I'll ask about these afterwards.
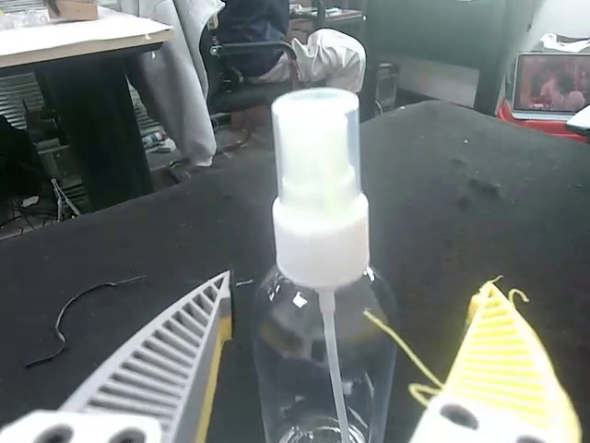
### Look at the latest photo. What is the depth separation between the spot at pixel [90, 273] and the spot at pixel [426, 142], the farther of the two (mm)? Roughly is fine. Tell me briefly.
by 159 millimeters

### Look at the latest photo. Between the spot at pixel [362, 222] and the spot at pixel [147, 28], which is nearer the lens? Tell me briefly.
The spot at pixel [362, 222] is in front.

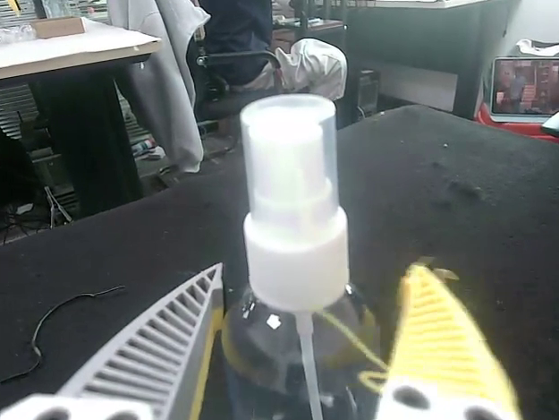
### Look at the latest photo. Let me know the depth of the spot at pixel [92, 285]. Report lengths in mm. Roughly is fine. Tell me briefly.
It's 259 millimeters away.

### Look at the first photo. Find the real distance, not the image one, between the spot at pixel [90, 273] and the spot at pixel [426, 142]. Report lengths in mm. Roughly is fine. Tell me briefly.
Straight line: 335 millimeters.

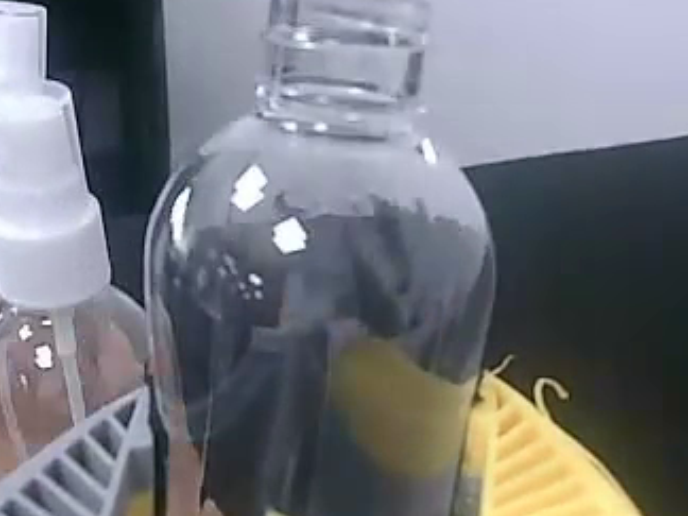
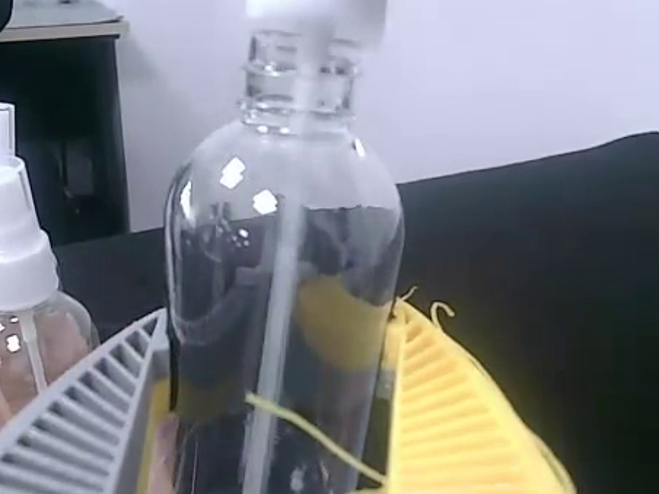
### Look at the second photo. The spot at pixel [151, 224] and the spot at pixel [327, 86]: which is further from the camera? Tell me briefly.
The spot at pixel [327, 86] is further.

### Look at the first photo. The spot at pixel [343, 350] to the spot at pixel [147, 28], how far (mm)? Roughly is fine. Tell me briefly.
Somewhere around 1450 millimeters.

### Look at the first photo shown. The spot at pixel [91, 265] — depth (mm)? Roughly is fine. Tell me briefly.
About 281 millimeters from the camera.

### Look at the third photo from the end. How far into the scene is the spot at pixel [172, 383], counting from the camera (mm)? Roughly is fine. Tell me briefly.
Its depth is about 85 millimeters.

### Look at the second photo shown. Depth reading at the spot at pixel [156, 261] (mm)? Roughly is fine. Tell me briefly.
It's roughly 276 millimeters from the lens.

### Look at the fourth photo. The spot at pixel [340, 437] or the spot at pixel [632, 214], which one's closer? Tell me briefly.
Closer: the spot at pixel [340, 437]

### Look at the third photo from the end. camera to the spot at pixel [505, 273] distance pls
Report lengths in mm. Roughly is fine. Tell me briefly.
Approximately 256 millimeters.

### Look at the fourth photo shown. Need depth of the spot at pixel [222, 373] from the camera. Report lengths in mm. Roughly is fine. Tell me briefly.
That's 116 millimeters.

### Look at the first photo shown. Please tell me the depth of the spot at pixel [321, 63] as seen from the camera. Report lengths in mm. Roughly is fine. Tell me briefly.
Maybe 1881 millimeters.

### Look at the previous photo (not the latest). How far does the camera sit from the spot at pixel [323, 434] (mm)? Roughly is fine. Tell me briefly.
I'd estimate 111 millimeters.

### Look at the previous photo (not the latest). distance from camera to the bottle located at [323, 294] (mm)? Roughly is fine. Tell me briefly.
Around 106 millimeters.

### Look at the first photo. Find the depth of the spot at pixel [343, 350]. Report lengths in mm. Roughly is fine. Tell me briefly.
Approximately 105 millimeters.

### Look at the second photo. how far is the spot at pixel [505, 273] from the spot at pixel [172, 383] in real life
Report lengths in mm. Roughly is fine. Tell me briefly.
Roughly 236 millimeters in a straight line.

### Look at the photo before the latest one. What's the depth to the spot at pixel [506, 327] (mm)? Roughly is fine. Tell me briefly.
423 millimeters, roughly.

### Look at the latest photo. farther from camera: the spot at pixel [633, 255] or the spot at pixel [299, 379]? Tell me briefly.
The spot at pixel [633, 255] is further.

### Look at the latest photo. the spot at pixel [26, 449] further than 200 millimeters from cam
no

